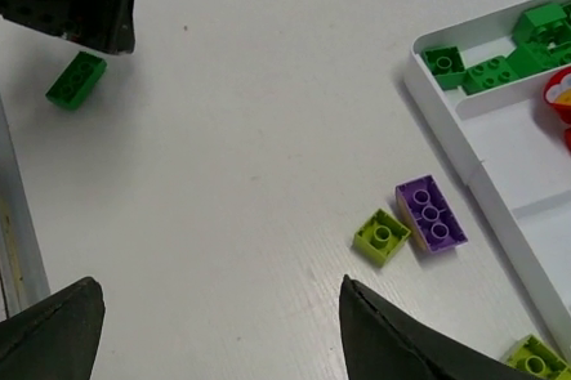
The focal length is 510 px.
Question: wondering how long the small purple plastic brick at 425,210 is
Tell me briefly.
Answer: About 0.063m, I think.

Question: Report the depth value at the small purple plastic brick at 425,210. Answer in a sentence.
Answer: It's roughly 0.410m from the lens.

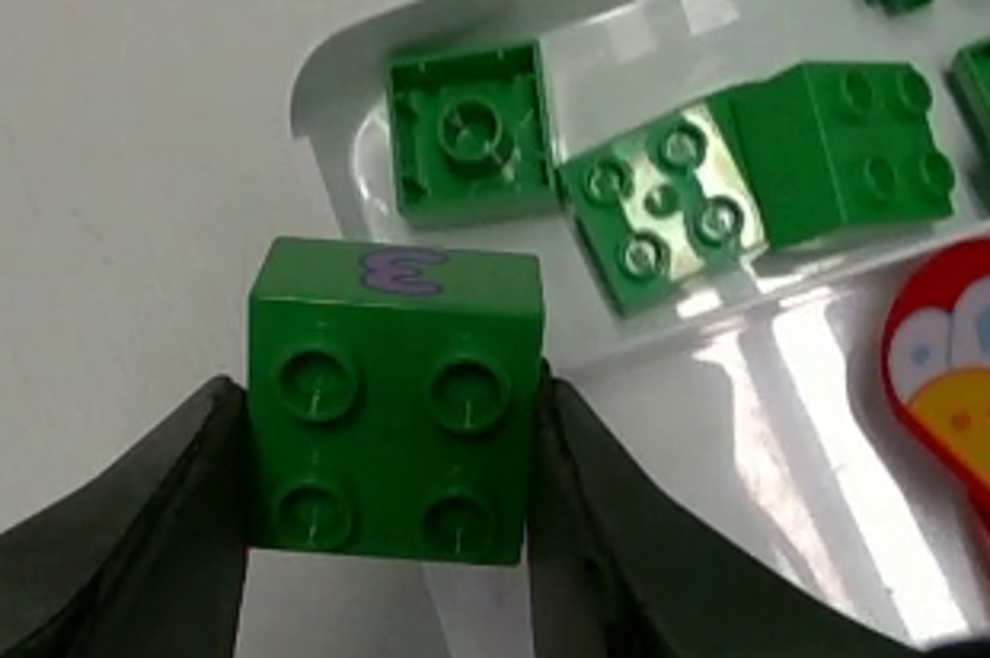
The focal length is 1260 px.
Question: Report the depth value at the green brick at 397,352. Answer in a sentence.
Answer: It's roughly 0.130m from the lens.

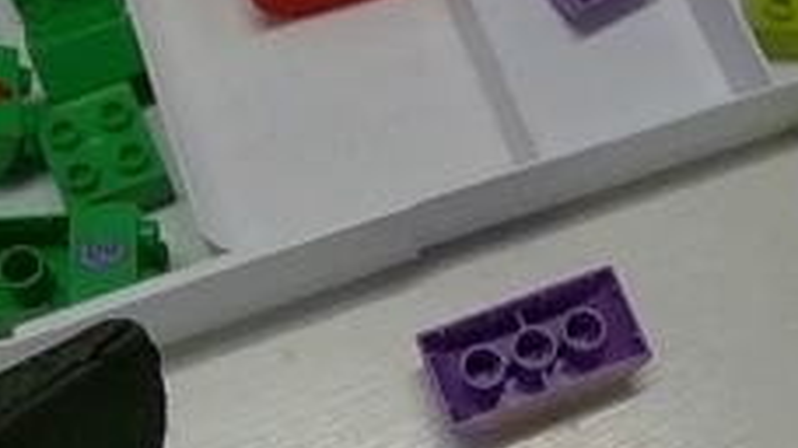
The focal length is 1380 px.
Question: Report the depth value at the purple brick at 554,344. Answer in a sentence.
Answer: It's roughly 0.410m from the lens.

